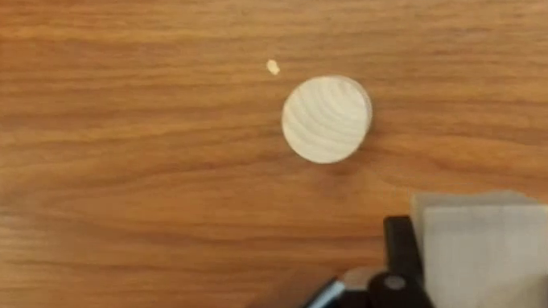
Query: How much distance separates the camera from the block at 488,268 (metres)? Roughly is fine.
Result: The block at 488,268 appears at a camera distance of 0.14 m.
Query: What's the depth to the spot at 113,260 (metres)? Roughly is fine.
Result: In camera coordinates, the spot at 113,260 has a depth of 0.27 m.
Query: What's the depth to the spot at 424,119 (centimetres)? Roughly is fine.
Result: Looking through the camera, the spot at 424,119 is about 23 cm away.
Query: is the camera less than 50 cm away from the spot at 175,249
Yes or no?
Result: yes
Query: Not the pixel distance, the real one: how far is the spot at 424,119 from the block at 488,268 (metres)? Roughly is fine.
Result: Measured point to point, the spot at 424,119 and the block at 488,268 are 0.10 m apart.
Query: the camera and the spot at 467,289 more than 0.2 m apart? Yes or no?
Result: no
